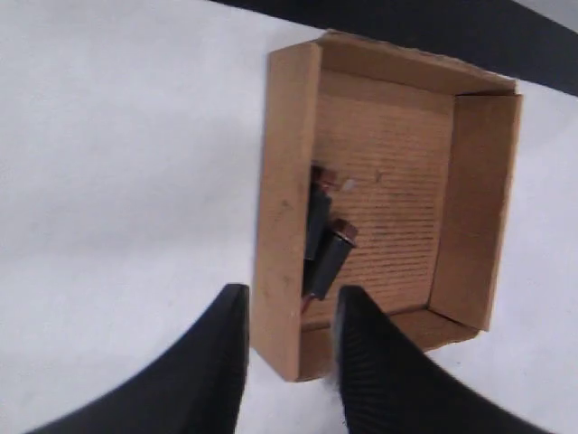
<question>Can you tell if pixel (82, 359) is more than 9 centimetres away from the camera? Return a boolean.</question>
<answer>True</answer>
<question>When you look at this picture and think about how far things are from the camera, which would you say is nearer, pixel (511, 25) or the cardboard box @ (285, 216)? Tell me briefly.</question>
<answer>The cardboard box @ (285, 216).</answer>
<question>What's the camera depth reading for pixel (405, 100), in cm? Tell me briefly.</question>
<answer>Approximately 27.4 centimetres.</answer>
